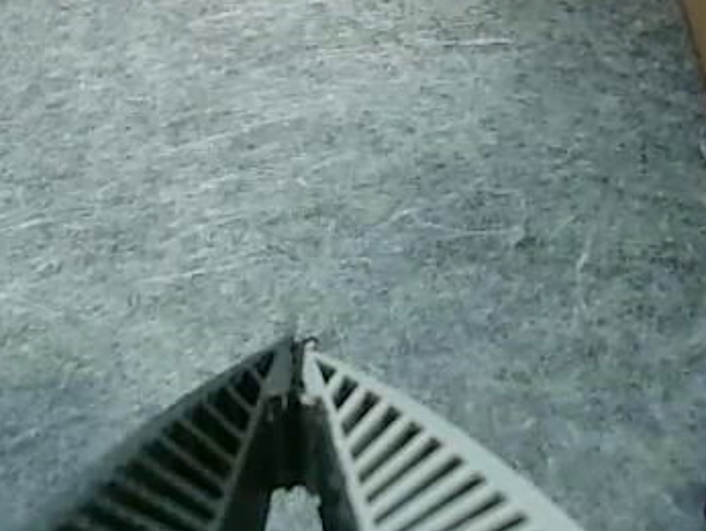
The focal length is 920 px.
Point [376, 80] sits 0.239 m from the camera.
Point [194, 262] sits 0.207 m from the camera.
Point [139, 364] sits 0.194 m from the camera.
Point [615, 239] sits 0.216 m from the camera.
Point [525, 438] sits 0.189 m from the camera.
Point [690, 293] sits 0.210 m from the camera.
